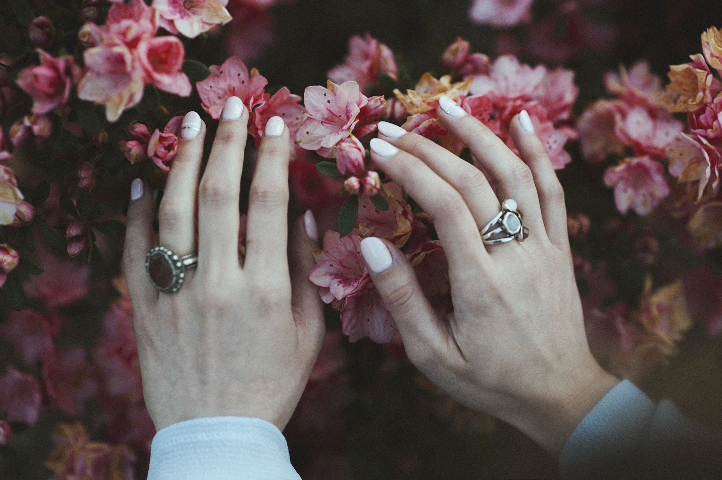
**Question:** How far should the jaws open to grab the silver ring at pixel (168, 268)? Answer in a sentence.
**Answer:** I'd say 2.2 cm.

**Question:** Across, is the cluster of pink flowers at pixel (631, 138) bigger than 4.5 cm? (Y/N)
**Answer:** Y

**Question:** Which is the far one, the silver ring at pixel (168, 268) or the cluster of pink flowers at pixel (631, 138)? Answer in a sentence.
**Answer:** It would be the cluster of pink flowers.

